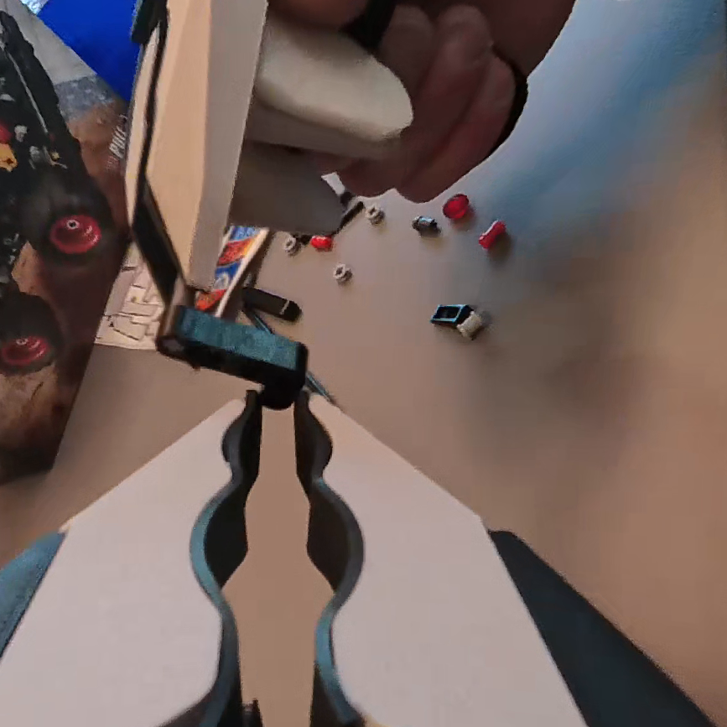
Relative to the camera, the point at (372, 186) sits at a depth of 9.0 in.
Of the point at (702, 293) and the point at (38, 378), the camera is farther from the point at (38, 378).
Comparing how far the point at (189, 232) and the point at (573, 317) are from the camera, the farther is the point at (573, 317).
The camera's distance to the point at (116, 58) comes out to 19.5 in.
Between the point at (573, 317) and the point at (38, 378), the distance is 11.9 in.
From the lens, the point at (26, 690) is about 2.5 in away.
